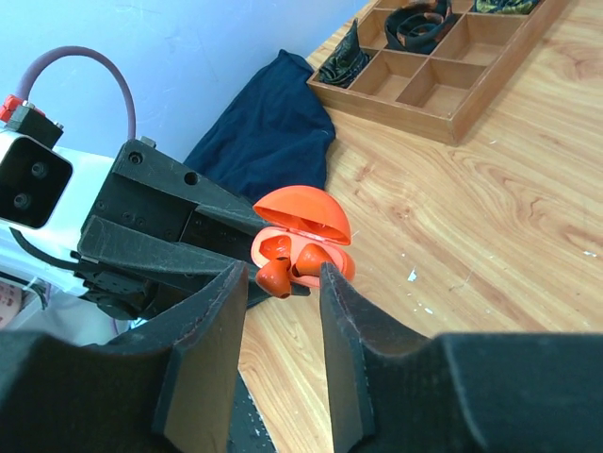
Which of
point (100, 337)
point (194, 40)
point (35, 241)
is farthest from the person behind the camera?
point (194, 40)

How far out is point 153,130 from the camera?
0.685m

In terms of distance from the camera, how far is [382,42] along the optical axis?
60.8cm

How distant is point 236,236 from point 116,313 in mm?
286

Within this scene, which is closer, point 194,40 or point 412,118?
point 412,118

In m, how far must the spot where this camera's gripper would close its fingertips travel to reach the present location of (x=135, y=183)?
0.113

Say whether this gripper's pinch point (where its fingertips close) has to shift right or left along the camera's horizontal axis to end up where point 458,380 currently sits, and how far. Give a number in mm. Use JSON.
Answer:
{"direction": "right", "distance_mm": 21}

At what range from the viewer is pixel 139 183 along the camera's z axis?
0.672 ft

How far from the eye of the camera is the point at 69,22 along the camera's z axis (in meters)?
0.535

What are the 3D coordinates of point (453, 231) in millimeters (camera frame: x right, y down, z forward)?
(170, 8, 402)

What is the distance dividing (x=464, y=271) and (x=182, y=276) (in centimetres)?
29.0

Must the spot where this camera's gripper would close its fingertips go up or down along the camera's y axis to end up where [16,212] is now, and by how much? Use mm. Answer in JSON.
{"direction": "up", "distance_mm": 25}

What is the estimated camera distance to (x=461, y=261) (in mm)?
381

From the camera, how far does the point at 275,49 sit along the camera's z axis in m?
0.711

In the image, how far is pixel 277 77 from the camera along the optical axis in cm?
64.7

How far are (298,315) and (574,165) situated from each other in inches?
13.35

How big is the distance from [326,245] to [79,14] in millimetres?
600

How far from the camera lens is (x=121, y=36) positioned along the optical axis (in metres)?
0.576

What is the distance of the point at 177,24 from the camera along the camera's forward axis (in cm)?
60.5

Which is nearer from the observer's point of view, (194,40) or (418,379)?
(418,379)

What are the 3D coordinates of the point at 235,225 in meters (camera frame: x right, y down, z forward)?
(-0.035, 0.001, 0.202)

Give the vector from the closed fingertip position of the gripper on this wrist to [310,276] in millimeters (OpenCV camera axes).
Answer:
(11, 2, 1)

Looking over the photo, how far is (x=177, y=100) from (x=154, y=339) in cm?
68.2

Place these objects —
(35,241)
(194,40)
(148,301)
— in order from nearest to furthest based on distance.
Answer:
(35,241), (148,301), (194,40)

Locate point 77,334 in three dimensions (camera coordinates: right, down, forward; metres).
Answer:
(-0.374, 0.186, 0.613)

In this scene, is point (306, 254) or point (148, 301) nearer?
point (306, 254)

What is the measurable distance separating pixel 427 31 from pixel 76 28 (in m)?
0.515
